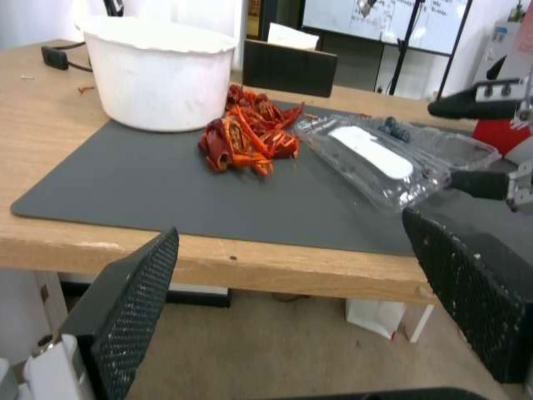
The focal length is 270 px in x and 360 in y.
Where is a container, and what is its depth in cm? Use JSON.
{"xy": [388, 161], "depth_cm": 32.3}
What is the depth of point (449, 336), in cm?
121.5
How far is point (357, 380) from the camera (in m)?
1.011
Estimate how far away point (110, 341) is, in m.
0.071
